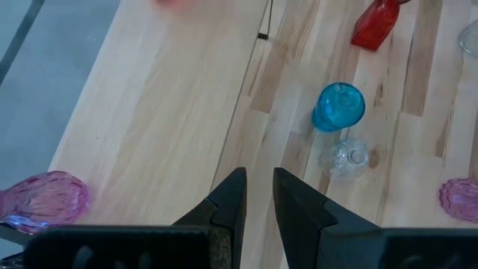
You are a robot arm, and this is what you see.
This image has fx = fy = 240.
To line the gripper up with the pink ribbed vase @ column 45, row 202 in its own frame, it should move 195 mm to the left and 80 mm down.
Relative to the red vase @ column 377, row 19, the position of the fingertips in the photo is lower.
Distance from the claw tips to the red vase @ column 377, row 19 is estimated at 429 mm.
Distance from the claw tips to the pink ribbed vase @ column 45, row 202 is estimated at 231 mm.
